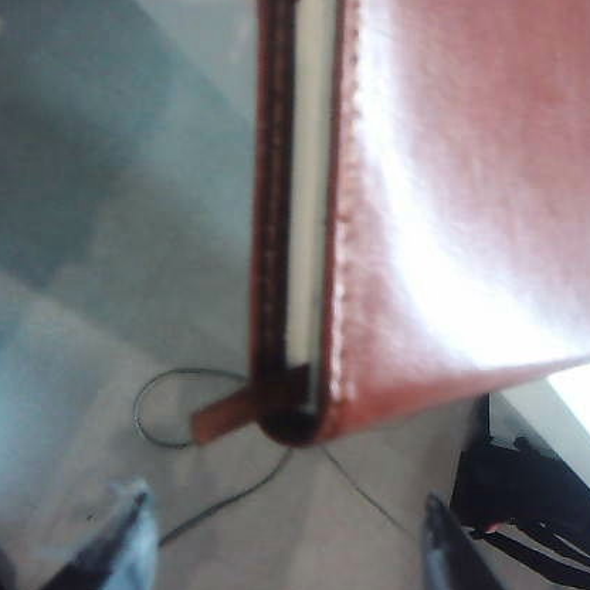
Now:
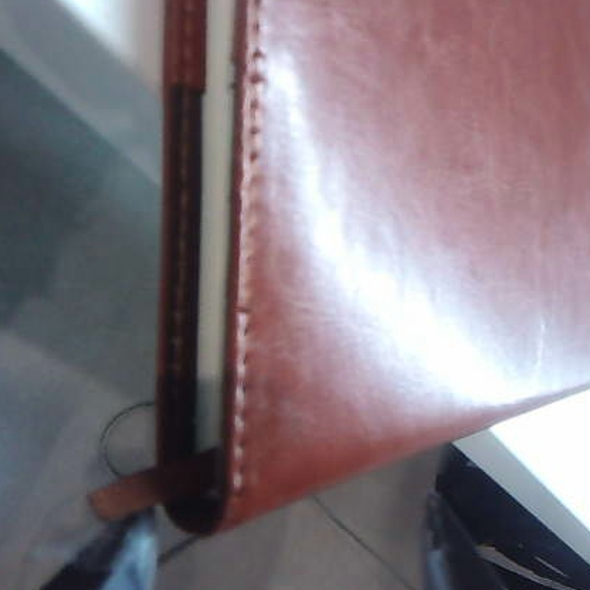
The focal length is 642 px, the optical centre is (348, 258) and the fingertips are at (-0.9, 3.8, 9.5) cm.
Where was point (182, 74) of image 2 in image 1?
out of view
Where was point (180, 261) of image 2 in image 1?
[274, 174]
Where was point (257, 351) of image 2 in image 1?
[355, 262]
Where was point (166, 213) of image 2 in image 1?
[260, 125]
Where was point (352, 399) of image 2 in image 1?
[438, 325]
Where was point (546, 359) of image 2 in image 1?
out of view
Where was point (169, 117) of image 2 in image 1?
[264, 24]
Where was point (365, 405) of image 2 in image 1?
[449, 332]
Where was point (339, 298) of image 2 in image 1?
[430, 219]
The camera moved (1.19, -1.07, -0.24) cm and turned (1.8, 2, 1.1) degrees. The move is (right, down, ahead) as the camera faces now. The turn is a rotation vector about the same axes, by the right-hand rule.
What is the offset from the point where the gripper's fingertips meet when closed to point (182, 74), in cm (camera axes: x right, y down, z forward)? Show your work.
Match in image 1: out of view, so can't triangulate
Depth by eye ~ 10.9 cm
Right of the camera = (x - centre x) * depth / focal length = (182 - 348) * 10.9 / 642 = -2.8 cm
Down from the camera = (y - centre y) * depth / focal length = (74 - 258) * 10.9 / 642 = -3.1 cm
From the fingertips = (right, down, depth) - fingertips = (-2.8, -3.1, 10.9) - (-0.9, 3.8, 9.5) = (-1.9, -6.9, 1.4) cm
Is that point where the fingertips would close? no
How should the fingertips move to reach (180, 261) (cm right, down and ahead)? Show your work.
Match in image 1: (274, 174)
Lens distortion: small
Corrected for the turn = (274, 174) rotated by (-1.8, -2, -1.1) degrees = (250, 196)
Disparity in x = 250 - 180 = 70 px
Pixels from centre = 250 - 348 = -98 px
Depth = (focal length * move right - pixels from centre * move ahead) / disparity = (642 * 1.19 - (-98) * (-0.24)) / 70 = (763.98 - 23.52) / 70 = 740.46 / 70 = 10.6 cm
Right of the camera = (x - centre x) * depth / focal length = (180 - 348) * 10.6 / 642 = -2.8 cm
Down from the camera = (y - centre y) * depth / focal length = (261 - 258) * 10.6 / 642 = 0.0 cm
From the fingertips = (right, down, depth) - fingertips = (-2.8, 0.0, 10.6) - (-0.9, 3.8, 9.5) = (-1.9, -3.8, 1.1) cm
Is that point where the fingertips would close? no
